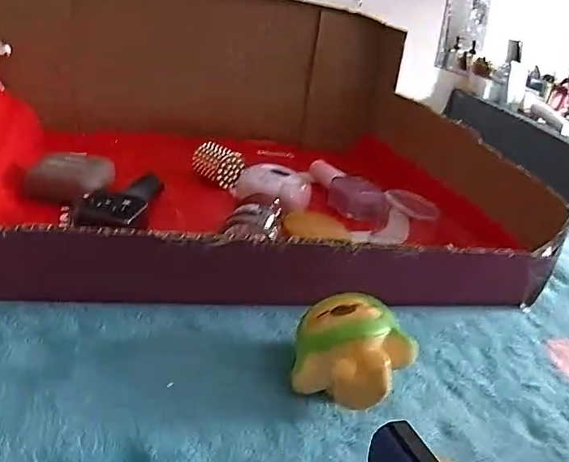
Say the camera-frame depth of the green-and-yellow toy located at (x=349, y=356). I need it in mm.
I'd estimate 168 mm.
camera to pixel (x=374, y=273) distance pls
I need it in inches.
That's 9 in.
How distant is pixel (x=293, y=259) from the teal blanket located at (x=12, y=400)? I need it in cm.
Best guess: 12 cm.
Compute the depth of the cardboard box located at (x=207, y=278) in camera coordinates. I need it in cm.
Looks like 20 cm.
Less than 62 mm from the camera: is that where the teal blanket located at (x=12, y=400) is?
No
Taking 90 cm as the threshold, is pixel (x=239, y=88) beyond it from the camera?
No
